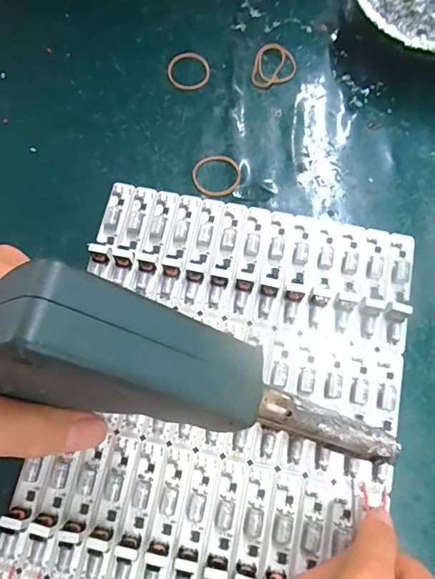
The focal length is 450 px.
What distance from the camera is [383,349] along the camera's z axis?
25.6 centimetres

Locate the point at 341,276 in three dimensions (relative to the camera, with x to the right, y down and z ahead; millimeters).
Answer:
(75, -8, 270)

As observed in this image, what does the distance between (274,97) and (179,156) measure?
0.265ft

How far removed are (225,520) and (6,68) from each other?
33.6 cm

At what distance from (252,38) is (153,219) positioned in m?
0.162

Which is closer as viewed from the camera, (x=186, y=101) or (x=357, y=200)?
(x=357, y=200)

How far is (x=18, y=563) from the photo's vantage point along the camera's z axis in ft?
0.751

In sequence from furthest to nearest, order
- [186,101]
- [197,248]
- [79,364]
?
[186,101] → [197,248] → [79,364]

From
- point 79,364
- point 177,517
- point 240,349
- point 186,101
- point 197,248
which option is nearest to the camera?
point 79,364

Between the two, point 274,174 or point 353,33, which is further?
point 353,33

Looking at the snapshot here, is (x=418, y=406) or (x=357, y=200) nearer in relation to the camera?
(x=418, y=406)

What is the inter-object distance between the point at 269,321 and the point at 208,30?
0.226m

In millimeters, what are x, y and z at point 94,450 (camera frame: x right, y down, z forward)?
(-67, 88, 244)

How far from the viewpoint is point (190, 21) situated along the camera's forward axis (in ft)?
1.115

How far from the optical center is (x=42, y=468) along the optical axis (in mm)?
239

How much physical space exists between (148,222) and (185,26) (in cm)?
16.7

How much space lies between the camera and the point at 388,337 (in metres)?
0.257

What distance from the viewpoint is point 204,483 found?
0.239 m

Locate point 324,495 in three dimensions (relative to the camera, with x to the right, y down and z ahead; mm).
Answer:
(56, 108, 235)

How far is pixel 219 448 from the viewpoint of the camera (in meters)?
0.243

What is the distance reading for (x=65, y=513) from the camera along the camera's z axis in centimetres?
23.6

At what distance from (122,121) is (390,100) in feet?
0.616

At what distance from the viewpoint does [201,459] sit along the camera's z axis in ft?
0.795
